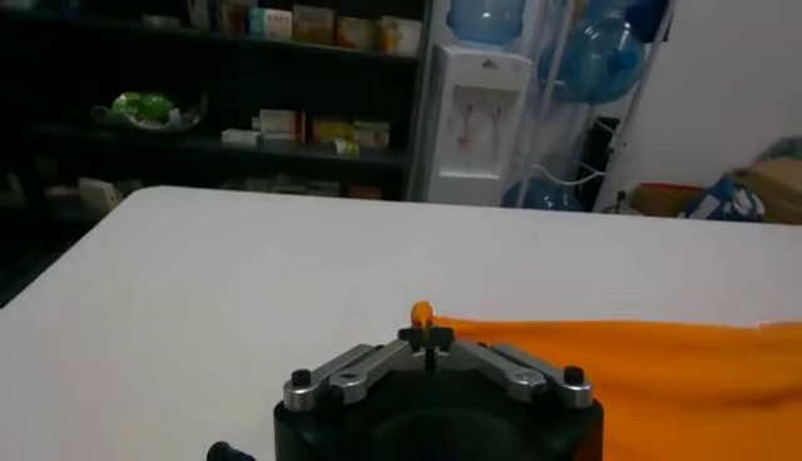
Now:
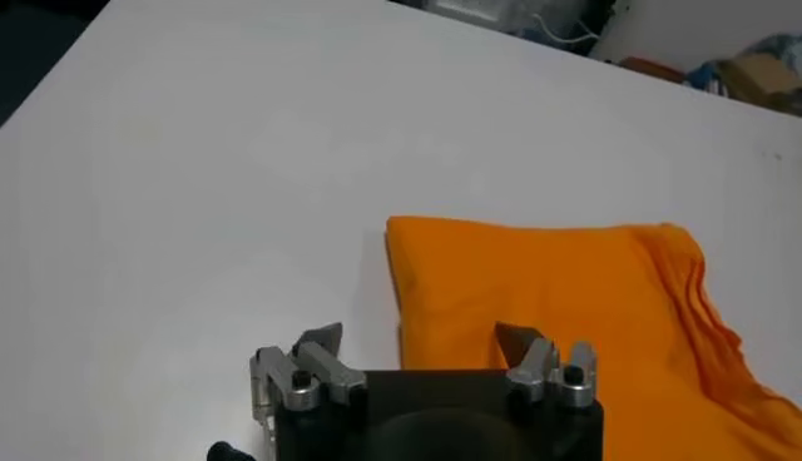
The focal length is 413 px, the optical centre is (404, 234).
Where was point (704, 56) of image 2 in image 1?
[720, 169]
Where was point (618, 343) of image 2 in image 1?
out of view
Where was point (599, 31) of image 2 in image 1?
[604, 168]
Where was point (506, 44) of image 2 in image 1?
[505, 219]
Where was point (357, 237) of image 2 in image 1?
out of view
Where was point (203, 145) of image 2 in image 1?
out of view
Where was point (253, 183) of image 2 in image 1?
out of view
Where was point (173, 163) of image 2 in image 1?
out of view
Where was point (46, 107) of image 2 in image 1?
out of view
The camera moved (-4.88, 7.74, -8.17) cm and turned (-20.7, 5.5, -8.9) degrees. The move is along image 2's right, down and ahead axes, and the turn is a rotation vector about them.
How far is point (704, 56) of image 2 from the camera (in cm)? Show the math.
In image 1: (720, 169)
Lens distortion: small
Without the rotation = (720, 169) rotated by (20.7, -5.5, 8.9) degrees = (708, 63)
Disparity in y = 63 - 56 = 7 px, too small to triangulate
Depth by eye ≈ 205.9 cm
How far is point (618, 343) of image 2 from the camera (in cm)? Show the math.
In image 1: out of view, so can't triangulate
Depth by eye ≈ 28.7 cm
